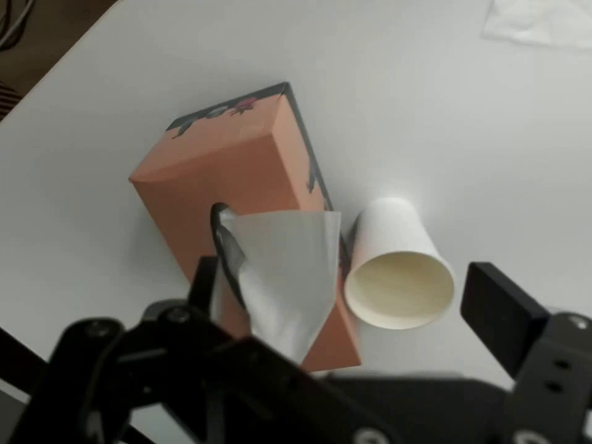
To shift the view from the white paper cup at (401,278) toward the thin white paper tissue at (288,239), should the camera pan left or right? left
If the white paper cup at (401,278) tows the thin white paper tissue at (288,239) behind it, which way is the pair heading in the image, right or left? right
